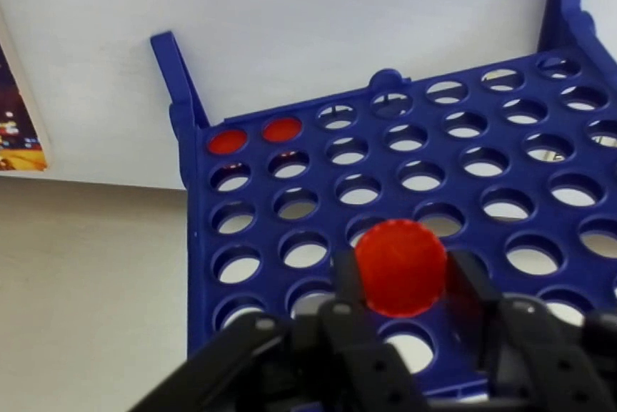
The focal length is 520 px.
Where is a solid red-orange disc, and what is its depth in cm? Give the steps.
Location: (400, 254)
Opposite edges: (392, 220), (415, 315)
Apparent span = √((415 - 392)² + (315 - 220)²) = 98 px
Actual span ≈ 3.2 cm
Distance = focal length · actual span / apparent span = 520 · 3.2 / 98 = 17.0 cm
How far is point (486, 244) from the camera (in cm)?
24.4
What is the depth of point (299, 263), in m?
0.261
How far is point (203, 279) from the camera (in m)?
0.248
